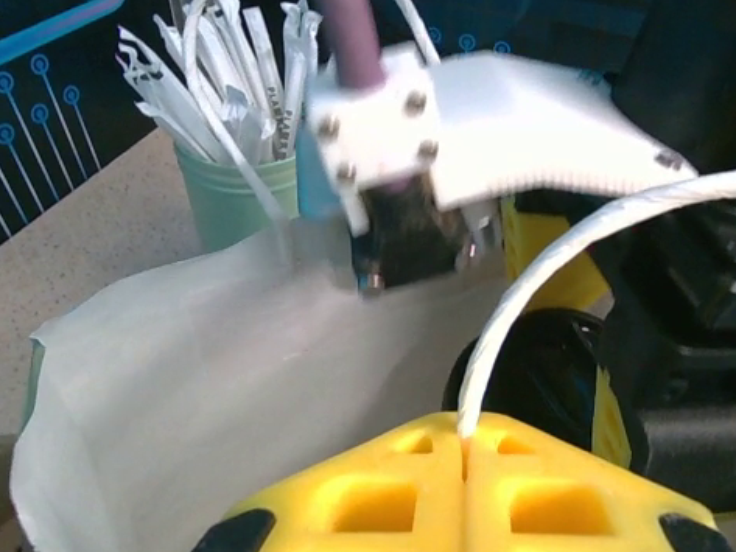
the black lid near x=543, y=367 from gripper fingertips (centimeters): 11
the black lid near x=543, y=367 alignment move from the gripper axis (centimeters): right: 3; down: 6
